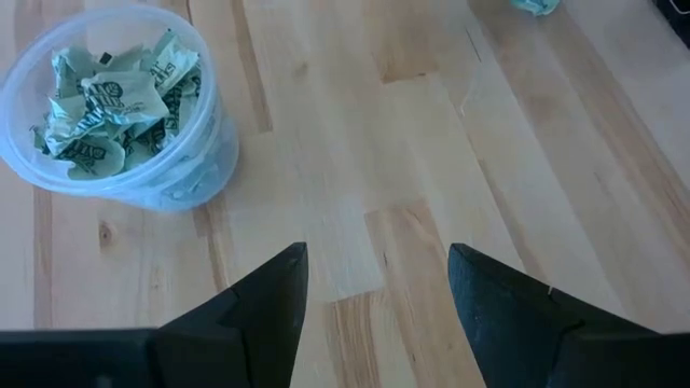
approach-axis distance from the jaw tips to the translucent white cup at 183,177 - 0.079 m
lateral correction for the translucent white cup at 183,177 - Left
